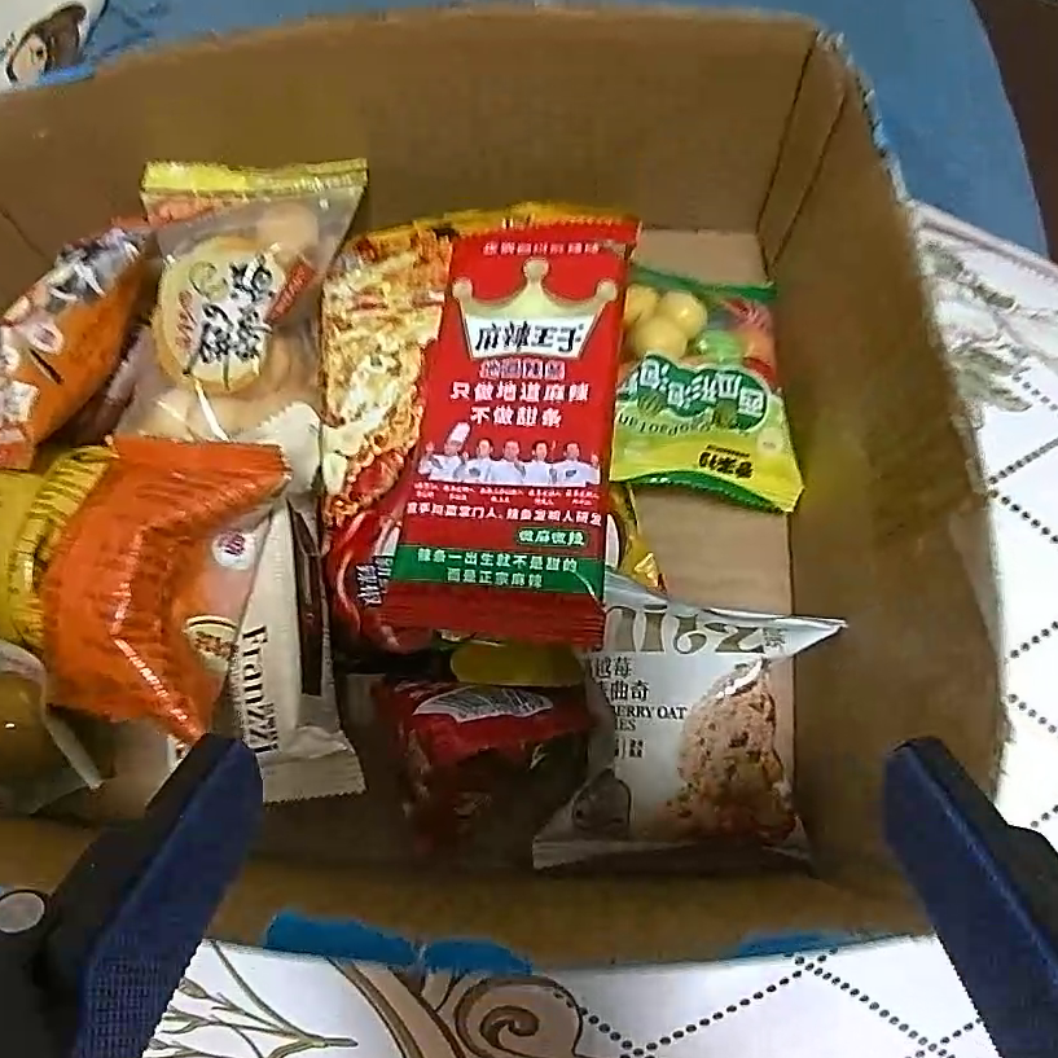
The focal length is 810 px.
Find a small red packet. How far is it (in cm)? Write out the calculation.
Location: (505, 513)
Endpoints: (420, 418), (610, 434)
Span in pixels = √((610 − 420)² + (434 − 418)²) = 191 px
Real span ≈ 6.4 cm
Distance from the camera = focal length × real span ÷ span in pixels = 810 × 6.4 ÷ 191 = 27.1 cm
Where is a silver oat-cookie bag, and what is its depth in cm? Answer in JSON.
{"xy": [685, 759], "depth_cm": 23.8}
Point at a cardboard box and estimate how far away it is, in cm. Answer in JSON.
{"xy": [720, 127], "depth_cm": 27.4}
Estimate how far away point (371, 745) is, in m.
0.267
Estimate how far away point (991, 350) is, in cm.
30.9
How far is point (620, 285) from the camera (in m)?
0.283
